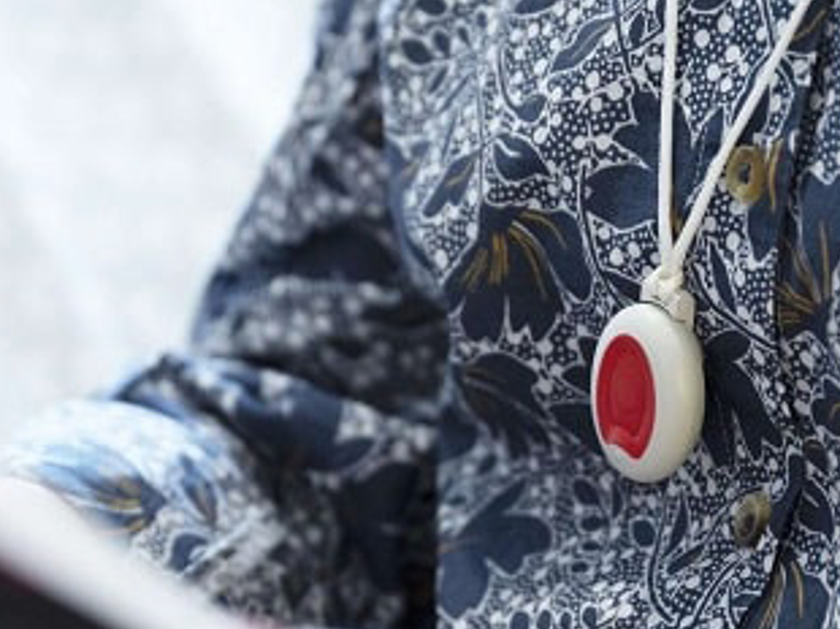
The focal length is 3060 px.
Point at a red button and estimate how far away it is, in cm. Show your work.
Pixel: (624, 397)
Edge pixels: (621, 337), (627, 454)
Size in the image = √((627 - 621)² + (454 - 337)²) = 117 px
Actual size ≈ 2.7 cm
Depth = focal length × actual size / size in the image = 3060 × 2.7 / 117 = 70.6 cm
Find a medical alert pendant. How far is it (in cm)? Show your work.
Pixel: (648, 389)
Edge pixels: (643, 481), (648, 288)
Size in the image = √((648 - 643)² + (481 - 288)²) = 193 px
Actual size ≈ 4.4 cm
Depth = focal length × actual size / size in the image = 3060 × 4.4 / 193 = 69.8 cm
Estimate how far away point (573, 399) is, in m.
0.731
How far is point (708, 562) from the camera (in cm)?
70.7
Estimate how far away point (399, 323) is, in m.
0.825
